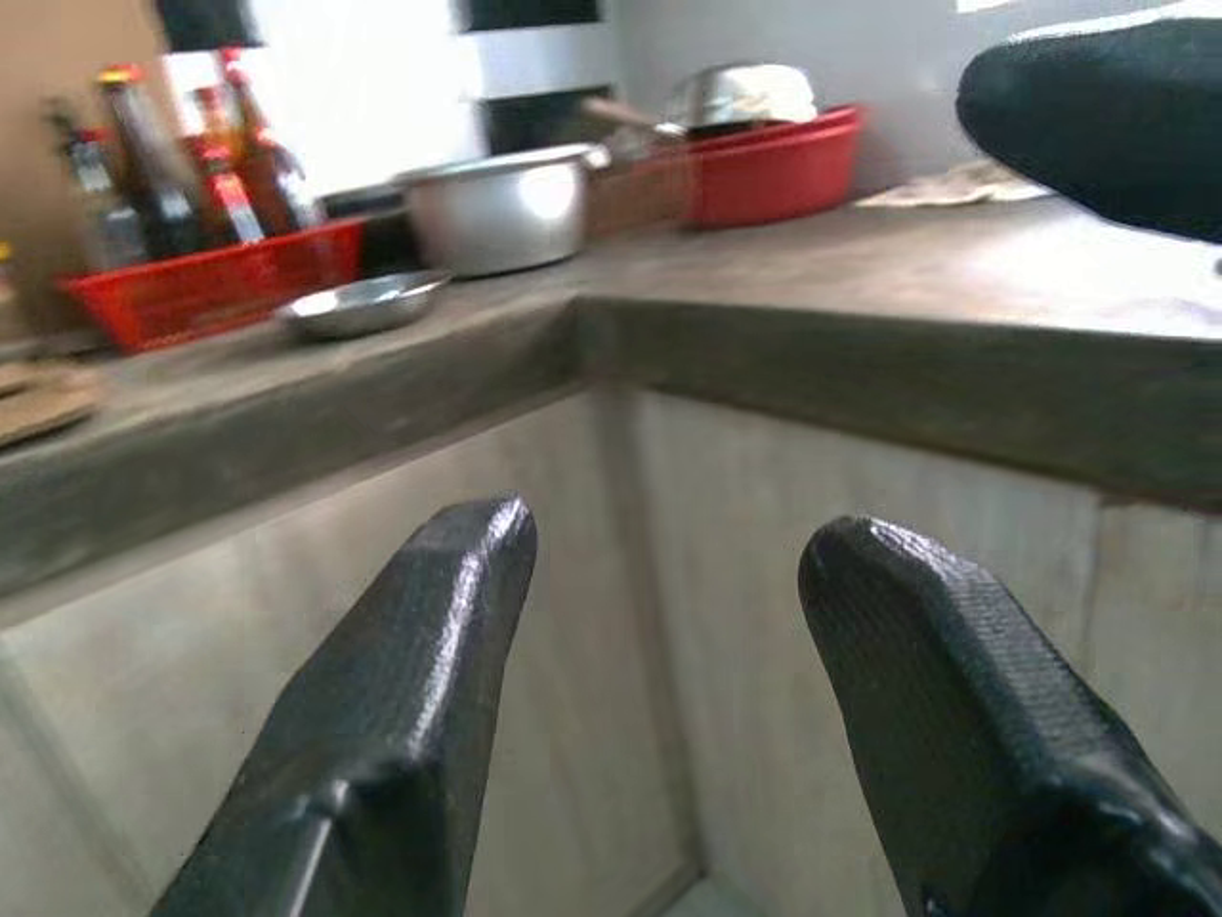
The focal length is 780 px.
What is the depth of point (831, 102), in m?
1.059
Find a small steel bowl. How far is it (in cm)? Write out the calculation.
Position in the image: (367, 306)
Edges: (287, 325), (436, 291)
Span in pixels = √((436 − 287)² + (325 − 291)²) = 153 px
Actual span ≈ 13.9 cm
Depth = focal length × actual span / span in pixels = 780 × 13.9 / 153 = 70.9 cm
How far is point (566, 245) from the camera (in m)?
0.917
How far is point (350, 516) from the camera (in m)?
0.617
